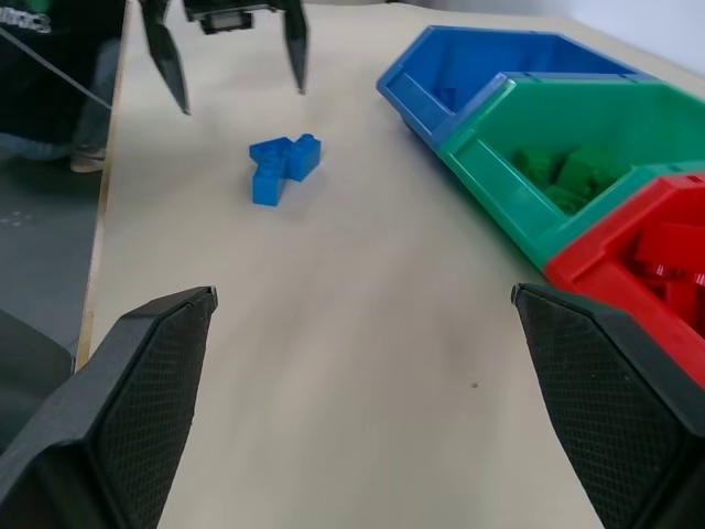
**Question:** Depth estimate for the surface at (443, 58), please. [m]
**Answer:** 0.369 m

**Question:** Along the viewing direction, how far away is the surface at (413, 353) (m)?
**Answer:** 0.201 m

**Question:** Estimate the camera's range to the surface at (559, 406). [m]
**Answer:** 0.083 m

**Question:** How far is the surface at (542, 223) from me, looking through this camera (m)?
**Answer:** 0.232 m

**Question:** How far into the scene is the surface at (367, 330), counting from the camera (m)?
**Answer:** 0.209 m

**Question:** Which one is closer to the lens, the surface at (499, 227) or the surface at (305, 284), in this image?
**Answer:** the surface at (305, 284)

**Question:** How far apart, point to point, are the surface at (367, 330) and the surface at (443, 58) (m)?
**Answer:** 0.271 m

